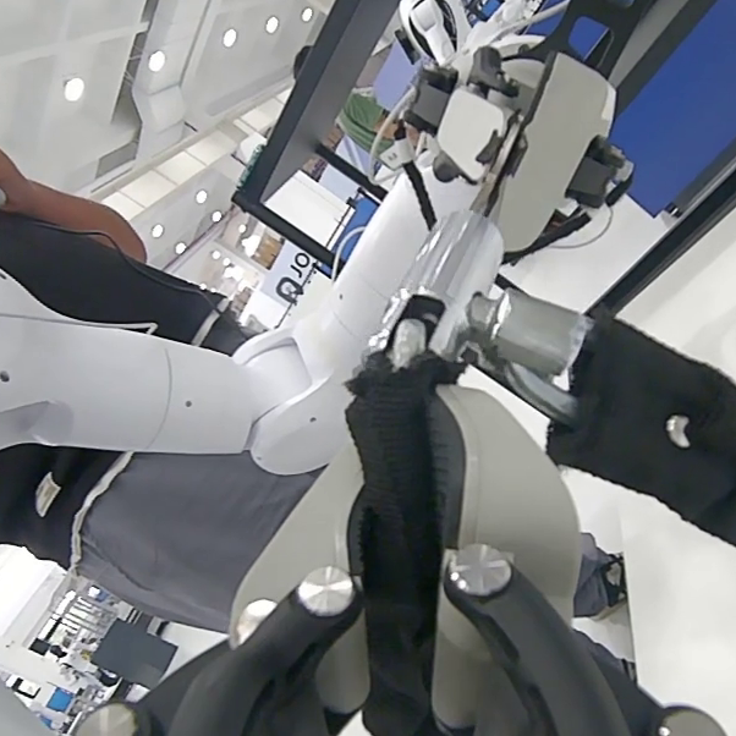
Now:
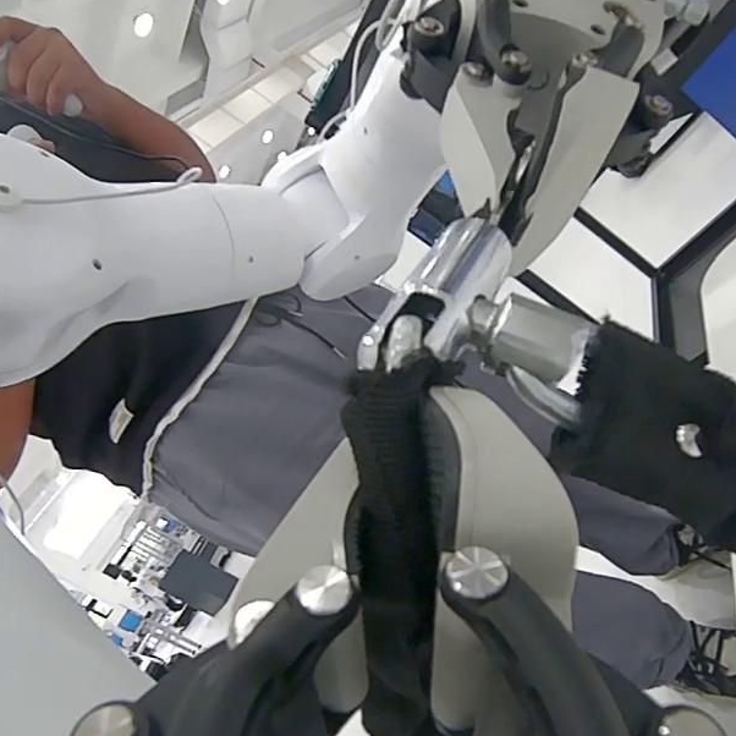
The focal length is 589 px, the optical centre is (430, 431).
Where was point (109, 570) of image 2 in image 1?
[36, 646]
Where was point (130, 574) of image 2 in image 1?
[59, 649]
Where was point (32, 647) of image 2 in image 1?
out of view
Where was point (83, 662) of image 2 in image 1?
out of view
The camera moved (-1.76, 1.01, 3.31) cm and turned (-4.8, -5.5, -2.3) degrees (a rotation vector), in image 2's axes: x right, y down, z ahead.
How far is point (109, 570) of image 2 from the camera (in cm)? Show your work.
Same point in image 1: (36, 646)
Lens distortion: too large to triangulate
Depth by eye ≈ 391.9 cm
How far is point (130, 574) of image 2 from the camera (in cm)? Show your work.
Same point in image 1: (59, 649)
Lens distortion: too large to triangulate
Depth by eye ≈ 389.5 cm
